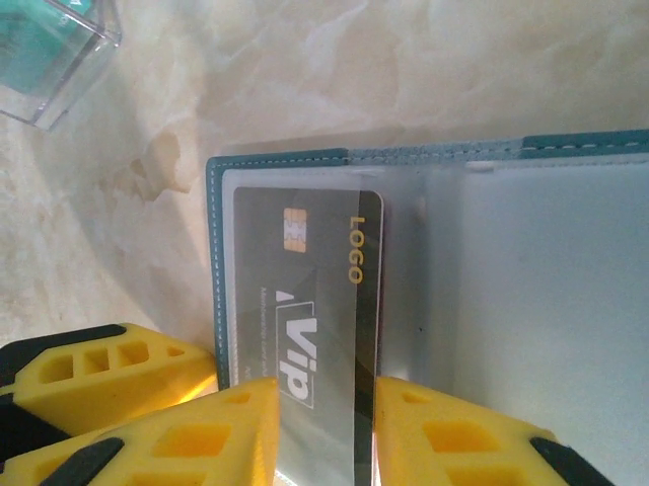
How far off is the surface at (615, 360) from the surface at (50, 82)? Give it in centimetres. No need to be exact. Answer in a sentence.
The surface at (50, 82) and the surface at (615, 360) are 28 cm apart.
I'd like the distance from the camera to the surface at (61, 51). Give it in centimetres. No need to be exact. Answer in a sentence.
The distance from the camera to the surface at (61, 51) is 20 cm.
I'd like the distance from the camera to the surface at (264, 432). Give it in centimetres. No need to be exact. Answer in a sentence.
The camera depth at the surface at (264, 432) is 7 cm.
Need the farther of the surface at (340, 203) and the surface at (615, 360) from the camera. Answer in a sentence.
In this photo, of the surface at (340, 203) and the surface at (615, 360), the more distant one is the surface at (340, 203).
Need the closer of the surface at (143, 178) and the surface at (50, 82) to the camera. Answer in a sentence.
Weighing the surface at (143, 178) against the surface at (50, 82) for camera distance, the nearer is the surface at (143, 178).
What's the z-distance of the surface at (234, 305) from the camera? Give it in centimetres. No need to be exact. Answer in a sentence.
The surface at (234, 305) is at a depth of 13 cm.
